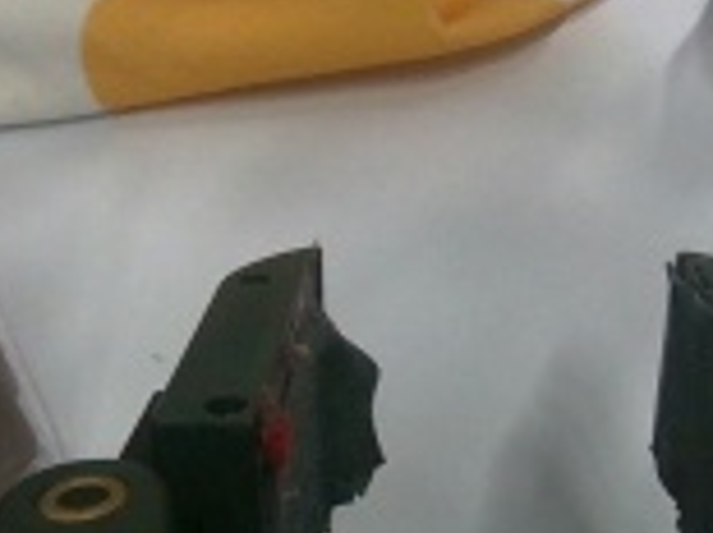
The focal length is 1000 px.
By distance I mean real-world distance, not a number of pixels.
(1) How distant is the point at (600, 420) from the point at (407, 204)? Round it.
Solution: approximately 5 cm
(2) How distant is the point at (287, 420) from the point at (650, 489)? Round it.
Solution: approximately 7 cm
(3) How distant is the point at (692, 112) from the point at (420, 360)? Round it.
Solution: approximately 7 cm
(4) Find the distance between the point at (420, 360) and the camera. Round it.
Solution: approximately 14 cm
